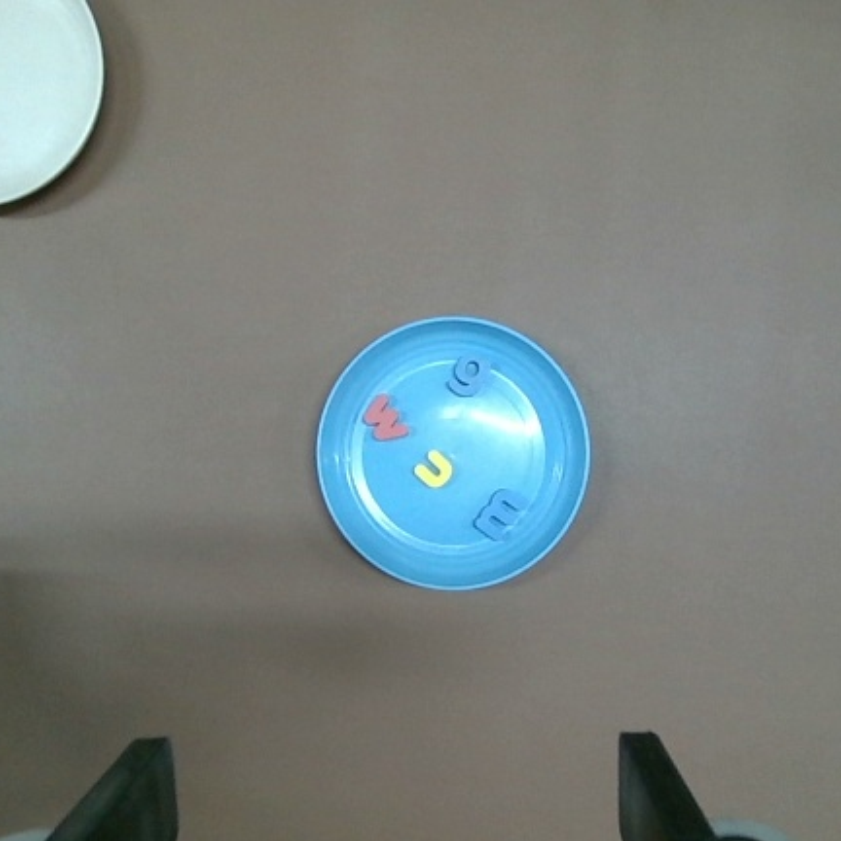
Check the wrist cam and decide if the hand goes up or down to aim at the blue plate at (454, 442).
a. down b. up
b. up
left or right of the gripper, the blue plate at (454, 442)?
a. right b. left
a. right
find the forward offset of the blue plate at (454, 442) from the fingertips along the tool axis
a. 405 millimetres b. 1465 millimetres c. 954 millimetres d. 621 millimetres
a. 405 millimetres
